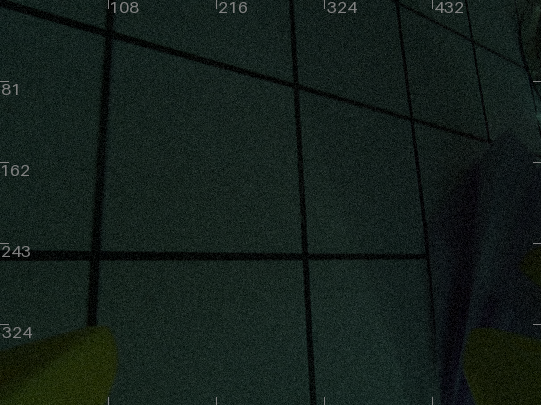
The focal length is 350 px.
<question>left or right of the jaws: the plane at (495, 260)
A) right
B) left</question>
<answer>A</answer>
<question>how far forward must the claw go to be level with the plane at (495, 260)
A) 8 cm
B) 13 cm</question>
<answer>B</answer>
